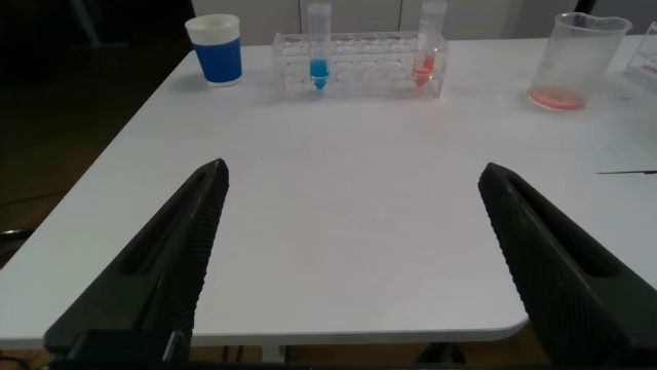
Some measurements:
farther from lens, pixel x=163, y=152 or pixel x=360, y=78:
pixel x=360, y=78
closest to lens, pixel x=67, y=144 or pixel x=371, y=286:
pixel x=371, y=286
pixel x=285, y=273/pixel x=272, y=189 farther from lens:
pixel x=272, y=189
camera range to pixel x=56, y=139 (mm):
1859
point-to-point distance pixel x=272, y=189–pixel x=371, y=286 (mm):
143
